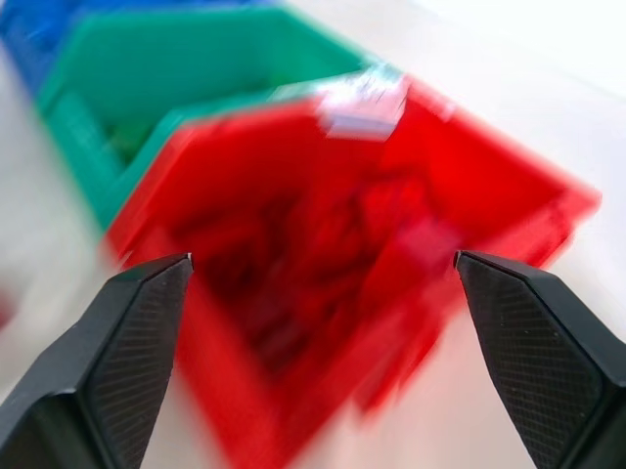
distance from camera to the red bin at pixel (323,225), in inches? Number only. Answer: 6.9
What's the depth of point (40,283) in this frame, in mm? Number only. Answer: 180
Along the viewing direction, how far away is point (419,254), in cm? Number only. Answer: 15.4
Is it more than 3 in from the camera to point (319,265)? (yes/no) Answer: yes
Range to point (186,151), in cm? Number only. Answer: 15.1
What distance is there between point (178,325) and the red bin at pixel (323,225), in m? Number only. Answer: 0.096
